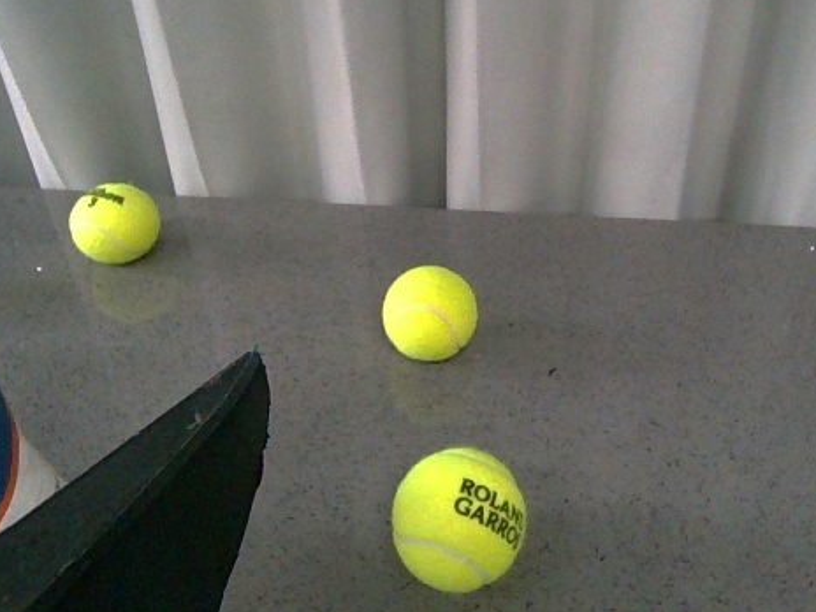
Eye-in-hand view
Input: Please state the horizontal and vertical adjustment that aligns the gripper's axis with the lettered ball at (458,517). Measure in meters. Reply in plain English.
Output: The sideways and vertical offset from the gripper's axis to the lettered ball at (458,517) is 0.024m to the left and 0.218m down.
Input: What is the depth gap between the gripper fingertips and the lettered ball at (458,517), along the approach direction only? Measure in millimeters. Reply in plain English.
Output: Moving straight along its axis, the tool tip reaches the level of the lettered ball at (458,517) after 139mm.
